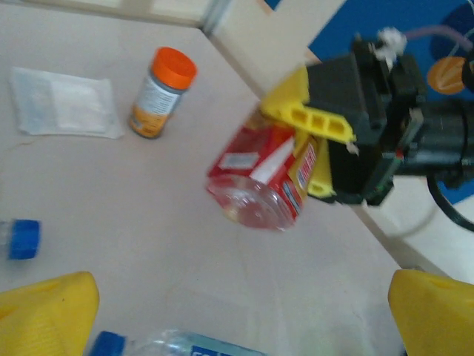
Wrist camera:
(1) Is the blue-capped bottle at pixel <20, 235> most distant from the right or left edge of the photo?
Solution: right
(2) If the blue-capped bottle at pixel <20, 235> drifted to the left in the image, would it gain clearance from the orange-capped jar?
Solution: yes
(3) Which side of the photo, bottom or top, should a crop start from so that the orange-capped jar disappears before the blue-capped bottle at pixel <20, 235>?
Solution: top
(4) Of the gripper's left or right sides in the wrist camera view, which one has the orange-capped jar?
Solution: left
